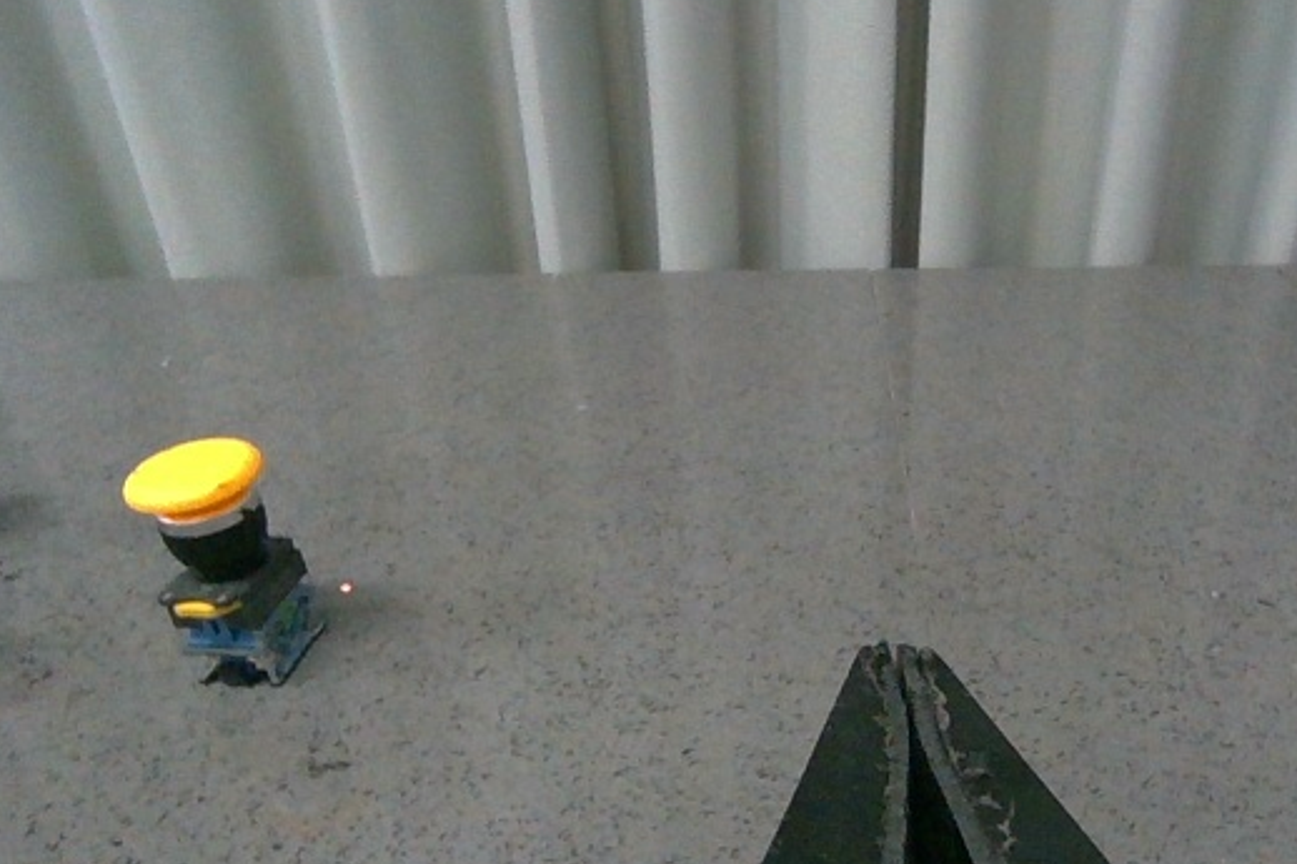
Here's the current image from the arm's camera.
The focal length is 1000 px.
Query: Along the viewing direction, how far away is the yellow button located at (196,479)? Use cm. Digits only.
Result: 29.8
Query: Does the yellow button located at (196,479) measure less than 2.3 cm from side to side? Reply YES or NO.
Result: NO.
